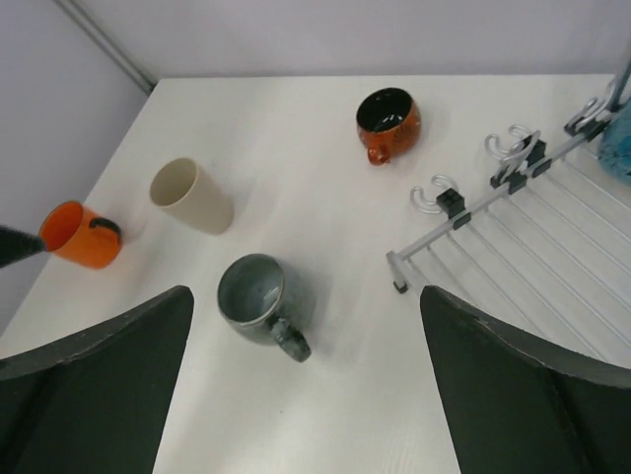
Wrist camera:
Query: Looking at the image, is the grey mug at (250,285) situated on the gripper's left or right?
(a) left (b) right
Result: a
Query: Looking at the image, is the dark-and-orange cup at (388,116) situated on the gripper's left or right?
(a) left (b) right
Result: b
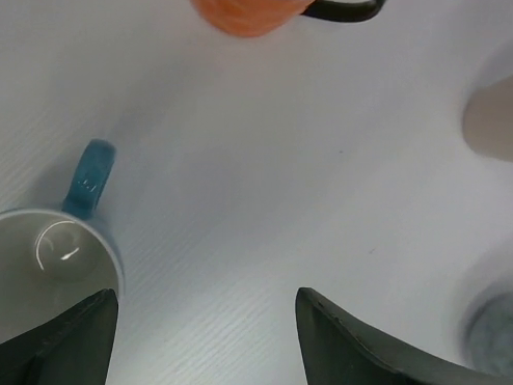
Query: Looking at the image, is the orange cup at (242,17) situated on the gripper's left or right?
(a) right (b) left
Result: a
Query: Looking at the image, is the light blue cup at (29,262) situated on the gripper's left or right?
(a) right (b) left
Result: b
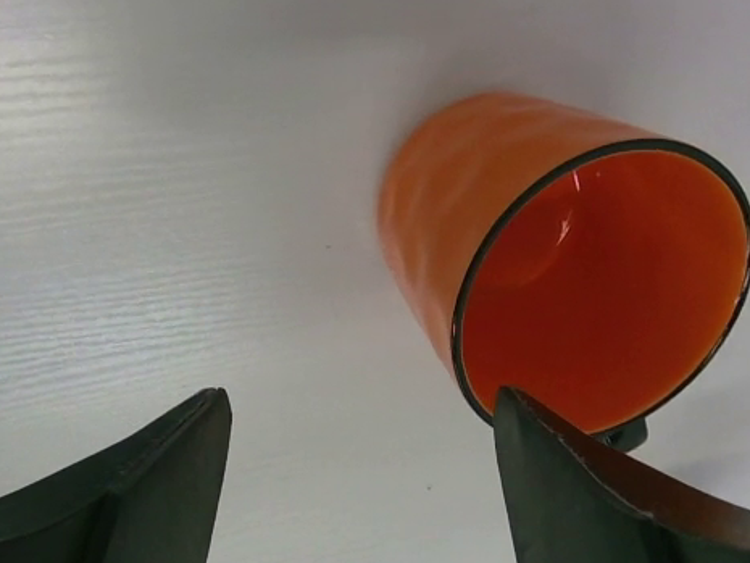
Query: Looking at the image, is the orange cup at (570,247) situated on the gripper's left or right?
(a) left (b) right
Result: b
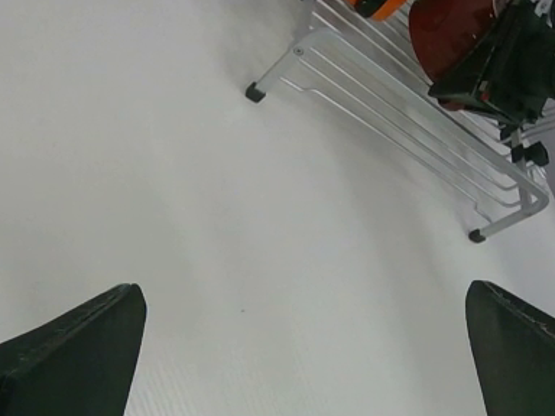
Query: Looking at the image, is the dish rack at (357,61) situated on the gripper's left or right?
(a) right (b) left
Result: a
